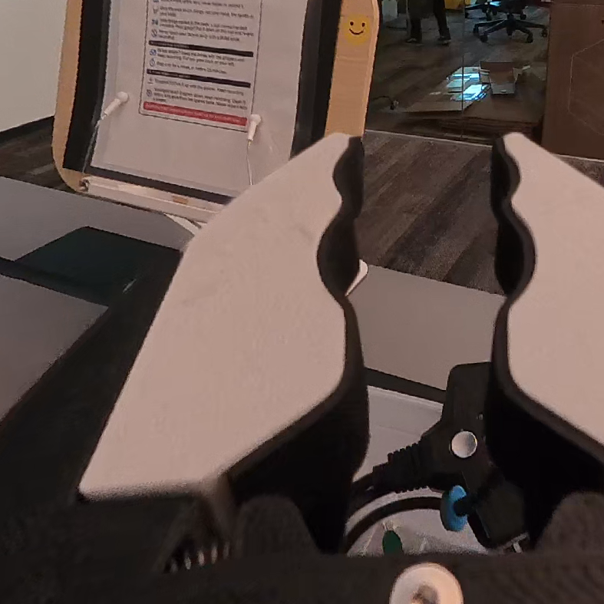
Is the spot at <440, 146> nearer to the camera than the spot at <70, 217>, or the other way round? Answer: the spot at <70, 217>
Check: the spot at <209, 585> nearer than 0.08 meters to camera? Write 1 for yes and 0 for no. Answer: 1
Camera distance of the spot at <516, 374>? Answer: 0.074 meters
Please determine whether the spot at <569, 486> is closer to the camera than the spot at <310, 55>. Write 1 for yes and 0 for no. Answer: 1
